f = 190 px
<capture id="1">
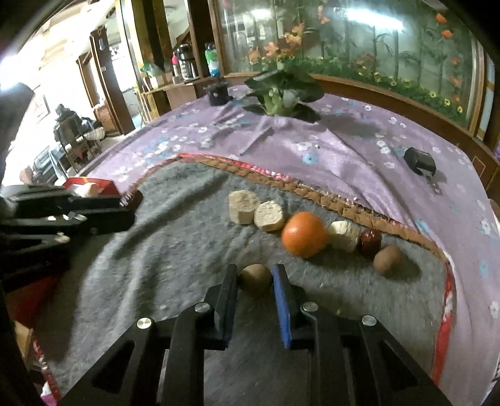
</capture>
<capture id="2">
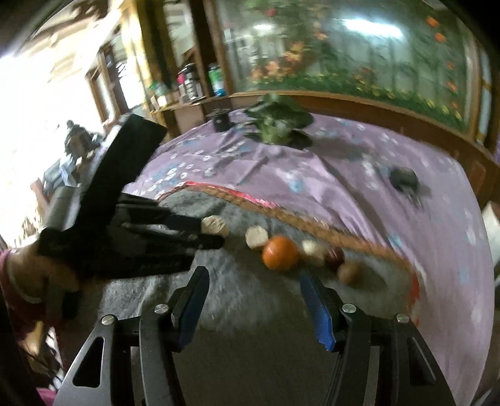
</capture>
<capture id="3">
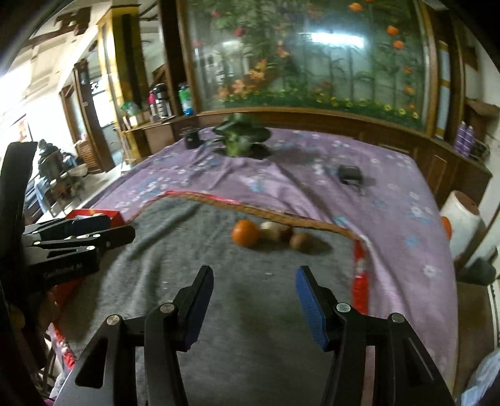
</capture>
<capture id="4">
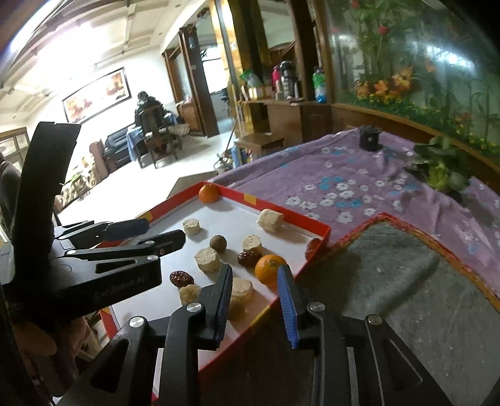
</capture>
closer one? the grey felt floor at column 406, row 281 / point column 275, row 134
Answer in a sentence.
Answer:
The grey felt floor at column 406, row 281 is nearer the lens.
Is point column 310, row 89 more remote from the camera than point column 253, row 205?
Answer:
yes
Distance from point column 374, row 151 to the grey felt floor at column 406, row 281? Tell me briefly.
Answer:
401 millimetres or so.
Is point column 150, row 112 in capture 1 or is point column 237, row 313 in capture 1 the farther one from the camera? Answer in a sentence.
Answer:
My answer is point column 150, row 112 in capture 1.
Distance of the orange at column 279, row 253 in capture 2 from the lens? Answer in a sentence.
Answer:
Its depth is about 173 millimetres.
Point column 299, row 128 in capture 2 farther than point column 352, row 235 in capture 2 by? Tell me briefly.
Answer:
Just about 152 millimetres.
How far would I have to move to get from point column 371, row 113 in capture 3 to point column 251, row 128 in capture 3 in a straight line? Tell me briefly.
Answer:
Somewhere around 1050 millimetres.
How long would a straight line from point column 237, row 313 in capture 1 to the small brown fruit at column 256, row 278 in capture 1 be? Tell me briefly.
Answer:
Straight line: 33 millimetres.
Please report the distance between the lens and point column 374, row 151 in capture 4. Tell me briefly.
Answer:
422 millimetres, roughly.
